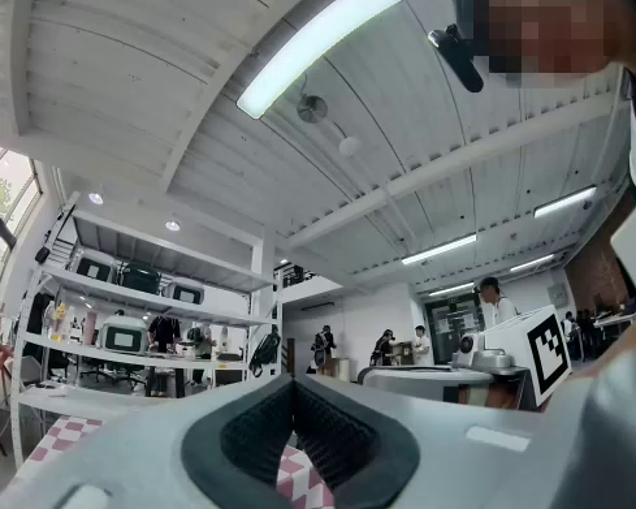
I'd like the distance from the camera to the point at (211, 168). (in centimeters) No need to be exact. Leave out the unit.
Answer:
192
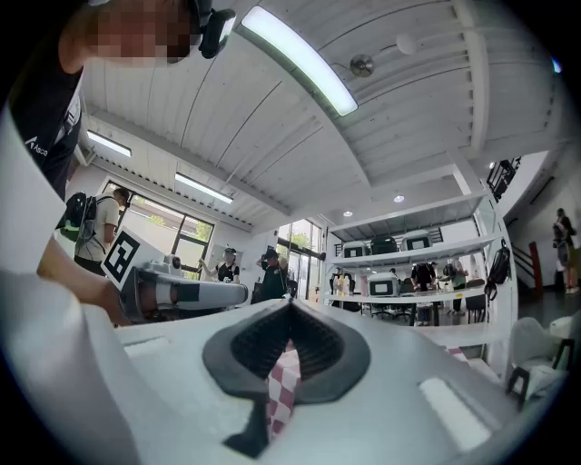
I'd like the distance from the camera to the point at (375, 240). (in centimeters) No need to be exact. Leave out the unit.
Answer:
150
